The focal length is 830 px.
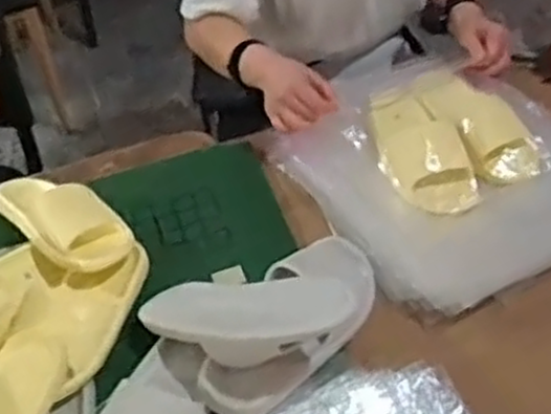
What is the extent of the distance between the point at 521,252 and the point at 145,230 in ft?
1.508

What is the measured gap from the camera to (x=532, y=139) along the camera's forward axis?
101.9 centimetres

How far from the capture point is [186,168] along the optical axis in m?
1.036

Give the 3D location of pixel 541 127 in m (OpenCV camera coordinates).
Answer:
(0.353, -0.106, 1.085)

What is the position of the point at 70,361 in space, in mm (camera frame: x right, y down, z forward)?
(-210, 158, 854)

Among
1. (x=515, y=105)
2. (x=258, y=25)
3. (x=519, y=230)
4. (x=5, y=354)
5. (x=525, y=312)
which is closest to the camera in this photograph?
(x=5, y=354)

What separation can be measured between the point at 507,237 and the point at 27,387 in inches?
22.26

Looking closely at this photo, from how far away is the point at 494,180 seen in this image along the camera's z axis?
3.310ft

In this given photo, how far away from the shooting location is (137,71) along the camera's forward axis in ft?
7.329

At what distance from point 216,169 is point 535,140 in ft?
1.312

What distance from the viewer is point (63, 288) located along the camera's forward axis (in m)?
0.961

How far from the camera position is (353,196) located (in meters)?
1.037

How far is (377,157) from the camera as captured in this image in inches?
40.96

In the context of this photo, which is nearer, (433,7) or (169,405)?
(169,405)

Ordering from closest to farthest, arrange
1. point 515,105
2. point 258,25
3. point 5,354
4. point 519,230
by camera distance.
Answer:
point 5,354, point 519,230, point 515,105, point 258,25

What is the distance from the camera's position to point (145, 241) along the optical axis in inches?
40.67

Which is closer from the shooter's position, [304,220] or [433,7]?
[304,220]

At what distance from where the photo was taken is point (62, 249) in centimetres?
95.7

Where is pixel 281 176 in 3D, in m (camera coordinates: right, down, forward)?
(0.008, -0.040, 1.103)

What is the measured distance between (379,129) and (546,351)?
36.0 centimetres

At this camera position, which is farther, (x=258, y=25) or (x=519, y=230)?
(x=258, y=25)

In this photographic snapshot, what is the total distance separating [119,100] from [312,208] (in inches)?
52.52

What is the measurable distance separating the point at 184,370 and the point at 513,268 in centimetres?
40.0
